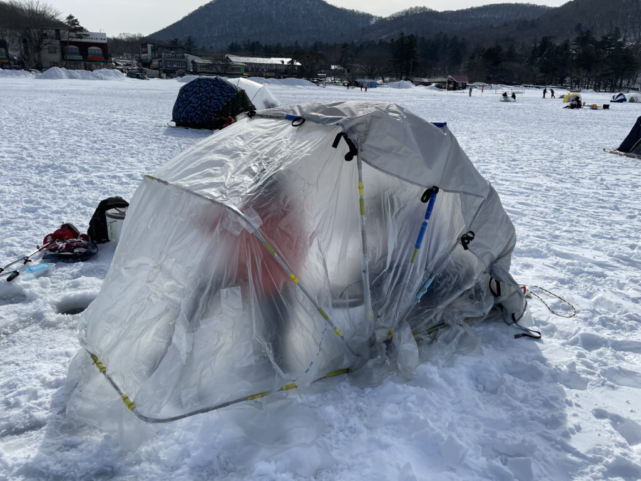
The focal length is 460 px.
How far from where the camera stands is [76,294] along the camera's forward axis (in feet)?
13.8

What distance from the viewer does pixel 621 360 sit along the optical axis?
3.50 metres

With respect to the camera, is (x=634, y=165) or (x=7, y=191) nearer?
(x=7, y=191)

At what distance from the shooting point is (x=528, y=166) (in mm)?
10906

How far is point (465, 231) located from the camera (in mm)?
3549

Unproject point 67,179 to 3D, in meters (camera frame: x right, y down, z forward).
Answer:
(-4.48, -1.08, 8.10)

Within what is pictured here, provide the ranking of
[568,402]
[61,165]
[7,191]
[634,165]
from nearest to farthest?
1. [568,402]
2. [7,191]
3. [61,165]
4. [634,165]

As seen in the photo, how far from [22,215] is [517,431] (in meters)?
6.46

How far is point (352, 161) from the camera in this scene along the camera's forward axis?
3.12 meters

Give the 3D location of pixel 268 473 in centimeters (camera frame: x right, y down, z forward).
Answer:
(-27, 123, 242)

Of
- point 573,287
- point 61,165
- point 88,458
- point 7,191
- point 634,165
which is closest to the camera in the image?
point 88,458

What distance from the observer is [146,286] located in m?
2.92

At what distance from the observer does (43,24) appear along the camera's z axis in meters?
68.3

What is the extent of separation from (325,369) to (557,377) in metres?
1.68

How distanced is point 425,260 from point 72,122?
1524 centimetres

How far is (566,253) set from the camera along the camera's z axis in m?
5.55

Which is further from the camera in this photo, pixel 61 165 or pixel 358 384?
pixel 61 165

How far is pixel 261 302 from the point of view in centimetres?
278

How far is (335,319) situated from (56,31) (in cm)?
8365

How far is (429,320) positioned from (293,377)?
131cm

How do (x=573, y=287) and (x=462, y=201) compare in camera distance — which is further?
(x=573, y=287)

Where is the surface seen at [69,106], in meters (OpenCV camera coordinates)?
(-10.93, -5.84, 19.94)

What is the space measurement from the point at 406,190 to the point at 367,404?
5.00ft
